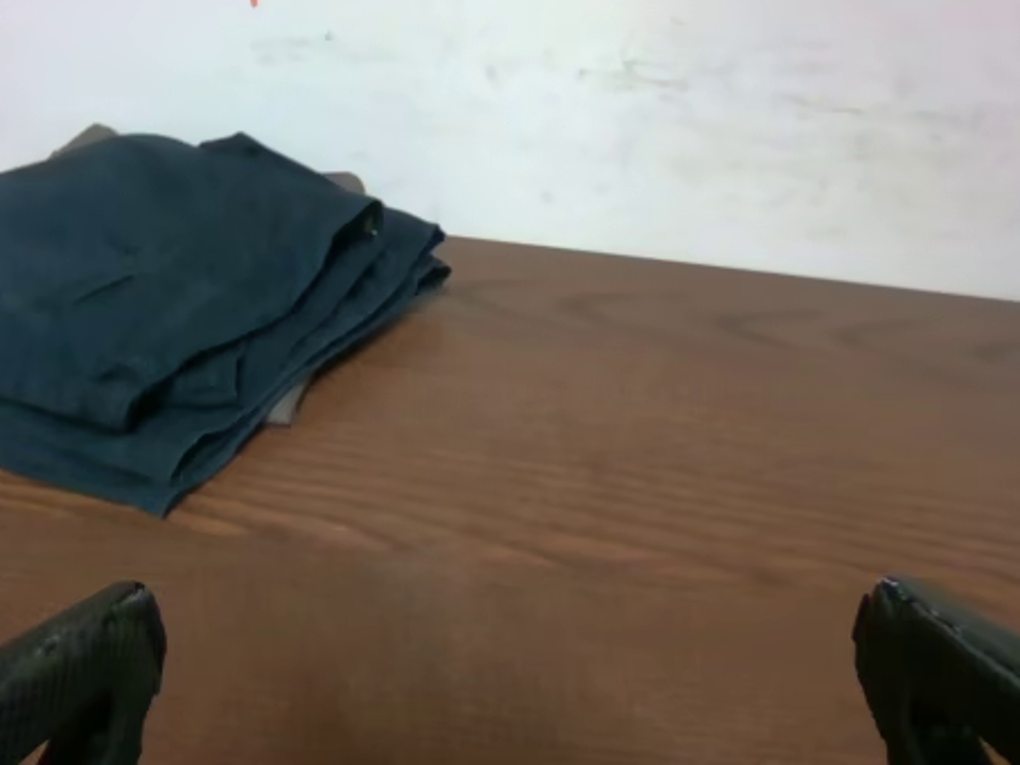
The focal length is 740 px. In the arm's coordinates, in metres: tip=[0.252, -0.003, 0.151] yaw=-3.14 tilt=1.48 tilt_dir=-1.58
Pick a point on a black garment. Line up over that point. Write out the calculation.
Black garment: at (80, 312)
Spot straight below the gripper: below the image
Error right in the image ≈ -0.204 m
Error up in the image ≈ 0.259 m
Image right, in the arm's axes = (cos(yaw), sin(yaw)) = (cos(-3.14), sin(-3.14)) = (-1.000, -0.002)
Image up, in the arm's axes = (-sin(yaw), cos(yaw)) = (0.002, -1.000)
Move = error right × image right + error up × image up = -0.204 × (-1.000, -0.002) + 0.259 × (0.002, -1.000) = (0.205, -0.259) m
Target = tip + move = (0.252, -0.003) + (0.205, -0.259) = (0.457, -0.262) m
Distance to move = √(0.205² + (-0.259)²) = 0.330 m
Already lined up (within 0.02 m)? 0.330 ≥ 0.02, so no
